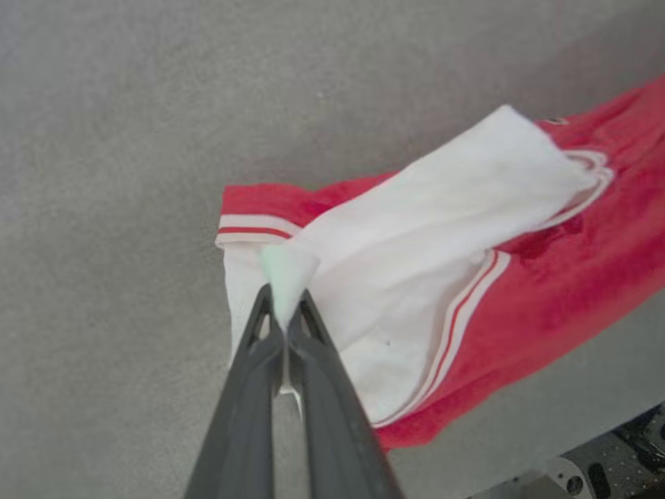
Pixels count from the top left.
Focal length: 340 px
1. In the actual world, pixel (x=275, y=53) is how far from pixel (x=446, y=413)?
[A] 259.3 centimetres [B] 55.3 centimetres [C] 119.8 centimetres [D] 25.6 centimetres
D
2. In the actual world, pixel (x=349, y=181) is how far from pixel (x=134, y=364)?
[A] 28.1 centimetres [B] 18.4 centimetres [C] 65.3 centimetres [D] 42.8 centimetres
B
3. In the actual world, pixel (x=356, y=58) is how far from pixel (x=489, y=82)?
[A] 4.6 centimetres [B] 8.7 centimetres
B
4. How far back from the lens is pixel (x=356, y=58)?
[A] 49.4 centimetres [B] 10.4 centimetres [C] 4.7 centimetres [D] 22.6 centimetres
D
5. distance from camera to pixel (x=349, y=181)?
[A] 21.6 centimetres [B] 14.3 centimetres [C] 9.5 centimetres
A
6. What depth would a depth sensor at the camera report for pixel (x=59, y=247)?
[A] 21.2 centimetres [B] 13.6 centimetres [C] 33.1 centimetres
A
7. If I'm looking through this camera, how far away is pixel (x=489, y=82)?
[A] 34.0 centimetres [B] 23.1 centimetres
B
